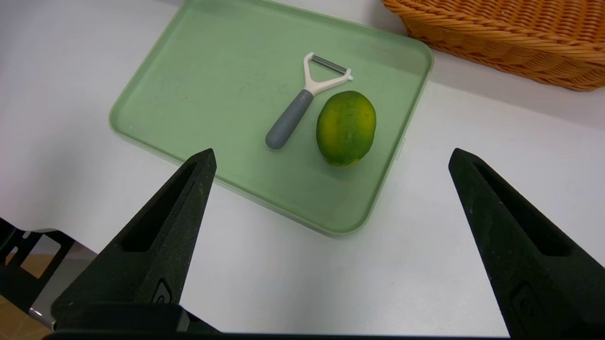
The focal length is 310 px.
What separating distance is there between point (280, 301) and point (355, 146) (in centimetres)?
18.3

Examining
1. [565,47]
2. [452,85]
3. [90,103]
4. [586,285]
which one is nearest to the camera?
[586,285]

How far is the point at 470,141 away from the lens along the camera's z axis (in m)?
0.35

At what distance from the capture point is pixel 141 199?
39.0 cm

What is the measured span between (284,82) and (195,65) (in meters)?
0.14

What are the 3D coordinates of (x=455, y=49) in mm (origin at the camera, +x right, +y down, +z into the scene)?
(184, -150, 373)

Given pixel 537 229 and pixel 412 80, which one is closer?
pixel 537 229

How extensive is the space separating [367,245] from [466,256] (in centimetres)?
10.1

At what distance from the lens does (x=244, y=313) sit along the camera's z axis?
328 millimetres

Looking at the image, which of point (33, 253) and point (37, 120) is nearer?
point (37, 120)

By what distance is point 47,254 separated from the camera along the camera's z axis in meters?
0.51

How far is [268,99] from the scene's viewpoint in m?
0.41

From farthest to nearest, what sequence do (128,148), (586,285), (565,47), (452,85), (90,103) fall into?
(90,103) > (128,148) > (452,85) > (565,47) > (586,285)

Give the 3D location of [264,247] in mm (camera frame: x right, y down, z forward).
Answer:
(-46, 85, 347)

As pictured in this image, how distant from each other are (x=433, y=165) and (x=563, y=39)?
0.16 meters

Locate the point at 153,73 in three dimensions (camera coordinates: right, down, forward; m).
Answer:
(-0.222, -0.145, 0.449)

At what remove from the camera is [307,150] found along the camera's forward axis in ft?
1.23

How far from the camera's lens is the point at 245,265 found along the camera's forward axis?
1.129 ft

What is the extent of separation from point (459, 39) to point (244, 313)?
1.270 feet

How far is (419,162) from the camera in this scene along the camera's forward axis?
352mm

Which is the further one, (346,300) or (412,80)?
(412,80)

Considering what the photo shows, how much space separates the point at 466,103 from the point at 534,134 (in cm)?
8.0

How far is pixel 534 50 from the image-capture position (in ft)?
0.96
